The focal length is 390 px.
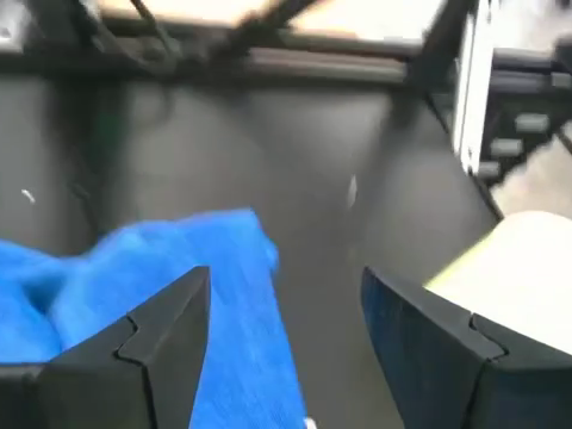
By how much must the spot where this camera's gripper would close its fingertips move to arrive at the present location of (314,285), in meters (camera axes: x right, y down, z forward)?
(0.019, 0.032, 0.174)

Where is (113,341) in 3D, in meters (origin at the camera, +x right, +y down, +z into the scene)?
(-0.029, 0.021, 0.061)

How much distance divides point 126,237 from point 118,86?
0.207 meters

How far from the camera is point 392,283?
3.66 inches

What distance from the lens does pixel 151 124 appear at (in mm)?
343

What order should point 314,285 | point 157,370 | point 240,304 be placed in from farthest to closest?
1. point 314,285
2. point 240,304
3. point 157,370

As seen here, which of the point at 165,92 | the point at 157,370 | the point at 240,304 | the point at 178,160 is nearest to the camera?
the point at 157,370

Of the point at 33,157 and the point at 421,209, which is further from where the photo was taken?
the point at 421,209

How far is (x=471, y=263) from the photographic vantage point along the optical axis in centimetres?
22.3

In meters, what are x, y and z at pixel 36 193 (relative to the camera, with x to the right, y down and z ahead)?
(-0.187, -0.016, 0.273)

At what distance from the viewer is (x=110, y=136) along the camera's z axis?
32.3 centimetres

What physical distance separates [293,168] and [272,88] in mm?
117

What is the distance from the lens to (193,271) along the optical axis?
0.100m

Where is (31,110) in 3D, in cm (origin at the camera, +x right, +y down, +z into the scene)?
(-22.4, -9.2, 32.0)

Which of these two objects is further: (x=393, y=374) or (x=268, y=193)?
(x=268, y=193)

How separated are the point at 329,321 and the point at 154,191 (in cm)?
16.6

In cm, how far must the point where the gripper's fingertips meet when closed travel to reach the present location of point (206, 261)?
13.8

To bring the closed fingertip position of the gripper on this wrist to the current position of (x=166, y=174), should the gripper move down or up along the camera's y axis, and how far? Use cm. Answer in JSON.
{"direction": "up", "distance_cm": 5.3}

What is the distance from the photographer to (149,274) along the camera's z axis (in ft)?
0.700

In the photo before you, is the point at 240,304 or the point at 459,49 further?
the point at 459,49

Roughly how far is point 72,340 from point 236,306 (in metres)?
0.095

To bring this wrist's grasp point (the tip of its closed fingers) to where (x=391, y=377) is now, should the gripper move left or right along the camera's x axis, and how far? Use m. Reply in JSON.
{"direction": "right", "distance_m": 0.024}

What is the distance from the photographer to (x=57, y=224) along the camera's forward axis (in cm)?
26.3

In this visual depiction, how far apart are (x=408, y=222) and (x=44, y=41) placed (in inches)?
14.18

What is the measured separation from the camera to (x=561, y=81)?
21.50 inches

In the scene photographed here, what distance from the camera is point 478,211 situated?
37.1 centimetres

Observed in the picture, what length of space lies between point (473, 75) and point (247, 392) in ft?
1.188
